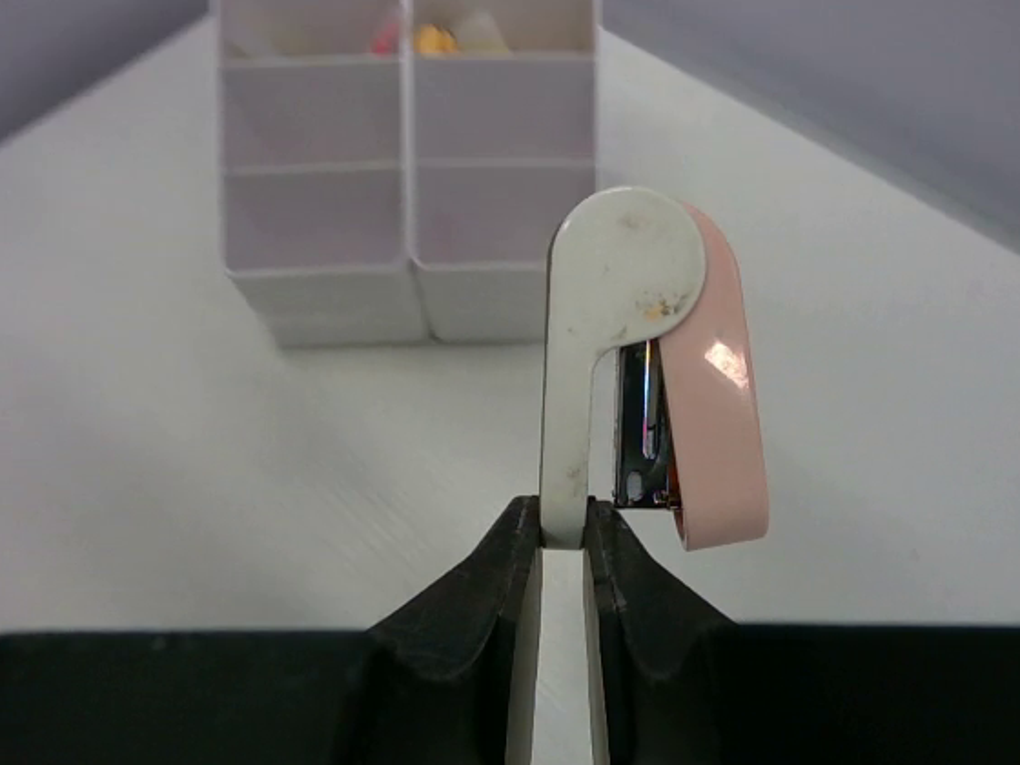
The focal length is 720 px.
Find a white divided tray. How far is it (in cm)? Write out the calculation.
Pixel: (403, 184)
Opposite edges: (221, 163), (594, 163)
Apparent size = 594 - 221 = 373 px
True size ~ 18.6 cm
Depth = focal length * true size / apparent size = 720 * 18.6 / 373 = 35.9 cm
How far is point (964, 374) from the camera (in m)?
0.396
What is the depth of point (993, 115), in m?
0.430
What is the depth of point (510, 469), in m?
0.372
